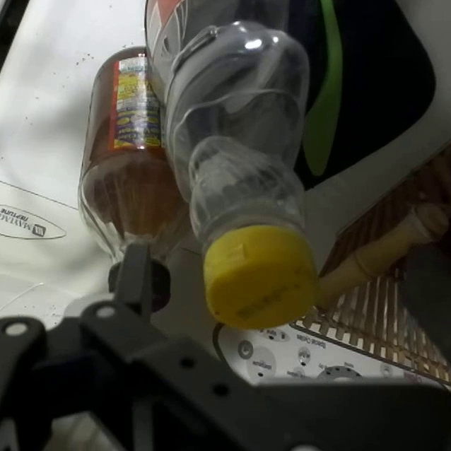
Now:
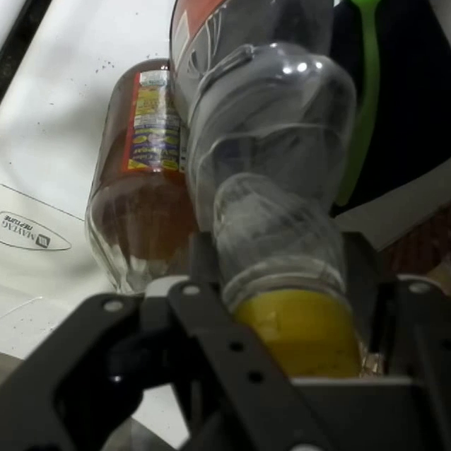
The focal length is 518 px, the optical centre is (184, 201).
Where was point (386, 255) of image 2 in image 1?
[364, 221]
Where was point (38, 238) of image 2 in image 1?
[34, 228]
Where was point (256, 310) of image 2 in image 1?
[226, 244]
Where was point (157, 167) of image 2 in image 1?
[141, 145]
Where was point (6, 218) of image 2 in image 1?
[2, 211]
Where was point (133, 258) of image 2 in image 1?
[125, 232]
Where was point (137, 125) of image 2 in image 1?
[120, 108]
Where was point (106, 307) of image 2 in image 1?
on the gripper
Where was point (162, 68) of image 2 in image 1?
[140, 55]
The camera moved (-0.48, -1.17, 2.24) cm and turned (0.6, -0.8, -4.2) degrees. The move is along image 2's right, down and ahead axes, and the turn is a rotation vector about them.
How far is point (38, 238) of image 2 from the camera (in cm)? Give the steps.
In image 1: (34, 228)
Lens distortion: small
Without the rotation = (34, 228) rotated by (-0.6, 0.8, 4.2) degrees = (40, 223)
Disparity in y = 223 - 238 = -15 px
Pixels from centre = 223 - 201 = 22 px
Depth = (focal length · move down - pixels from centre · move ahead) / disparity = (518 · (-1.17) - 22 · 2.24) / (-15) = (-606.06 - 49.28) / (-15) = -655.34 / (-15) = 43.7 cm
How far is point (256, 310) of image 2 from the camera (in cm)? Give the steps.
In image 1: (226, 244)
Lens distortion: small
Without the rotation = (226, 244) rotated by (-0.6, 0.8, 4.2) degrees = (230, 253)
Disparity in y = 253 - 310 = -57 px
Pixels from centre = 253 - 201 = 52 px
Depth = (focal length · move down - pixels from centre · move ahead) / disparity = (518 · (-1.17) - 52 · 2.24) / (-57) = (-606.06 - 116.48) / (-57) = -722.54 / (-57) = 12.7 cm
